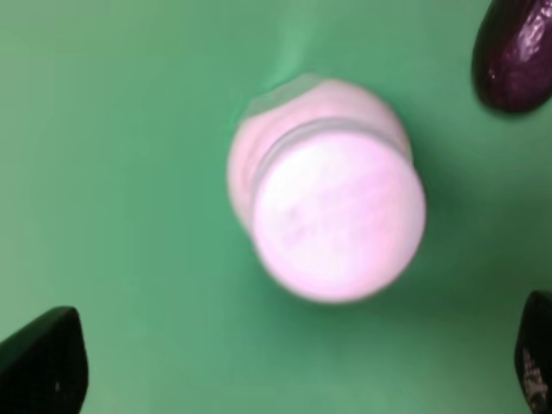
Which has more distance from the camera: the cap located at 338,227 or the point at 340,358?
The point at 340,358
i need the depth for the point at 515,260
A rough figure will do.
Approximately 28 cm
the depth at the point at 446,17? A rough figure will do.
Approximately 25 cm
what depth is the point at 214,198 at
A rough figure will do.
Approximately 27 cm
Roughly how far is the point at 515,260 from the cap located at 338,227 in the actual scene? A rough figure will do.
Approximately 20 cm
